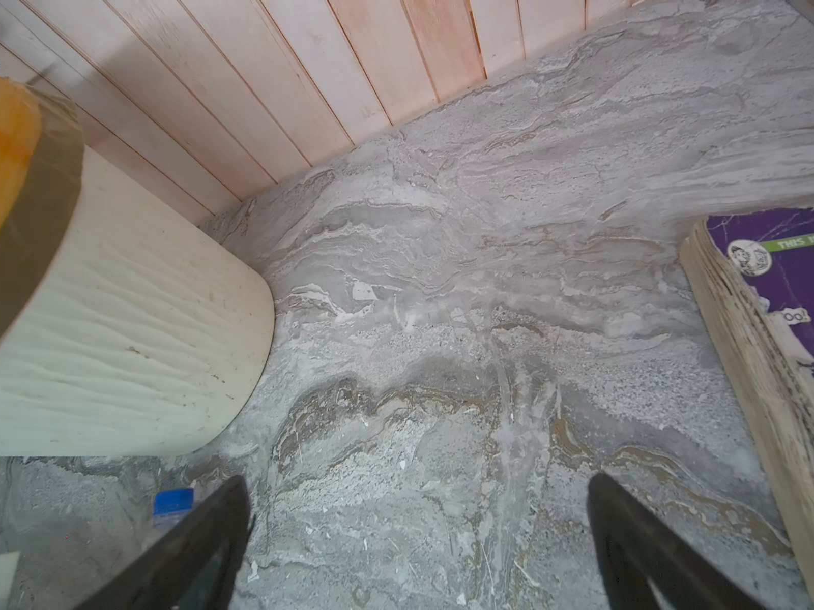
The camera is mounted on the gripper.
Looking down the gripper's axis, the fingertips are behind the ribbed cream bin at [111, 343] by 0.147 m.
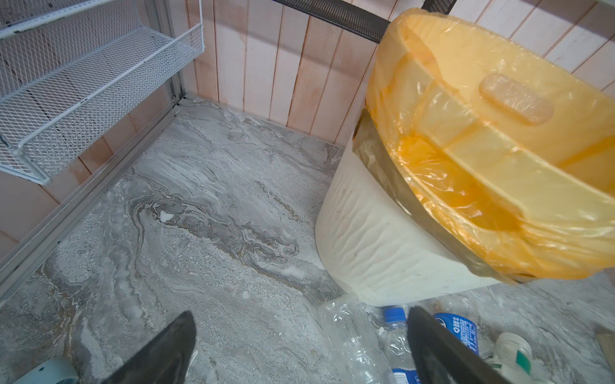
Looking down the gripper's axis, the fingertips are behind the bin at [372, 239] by 0.131 m.
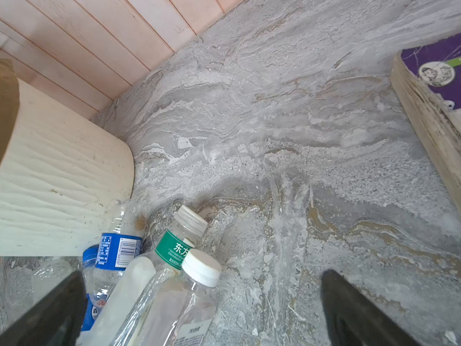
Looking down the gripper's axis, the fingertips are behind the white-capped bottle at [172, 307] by 0.075 m.
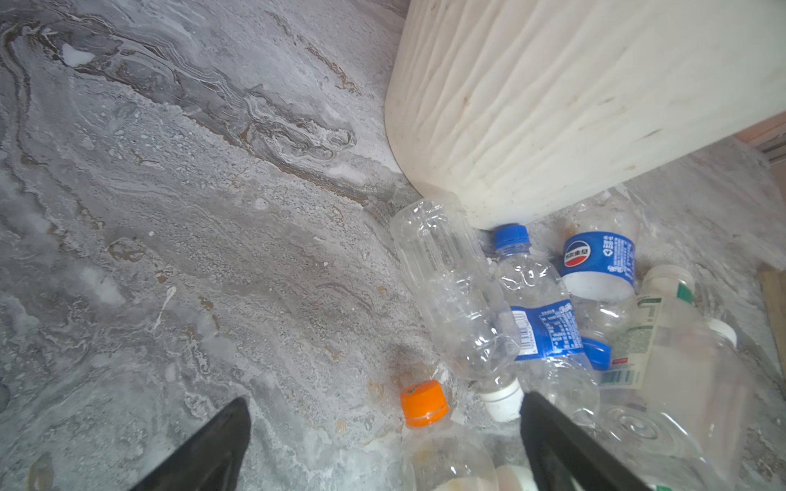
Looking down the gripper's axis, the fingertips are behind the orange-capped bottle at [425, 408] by 0.057 m.
